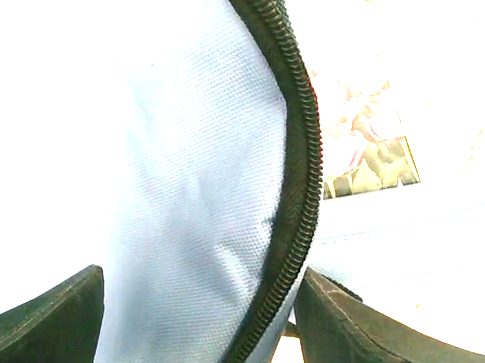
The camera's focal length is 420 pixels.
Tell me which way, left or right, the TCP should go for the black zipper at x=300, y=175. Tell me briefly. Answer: Hmm, right.
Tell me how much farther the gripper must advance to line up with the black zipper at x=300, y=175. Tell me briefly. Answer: About 1.1 cm along the axis.
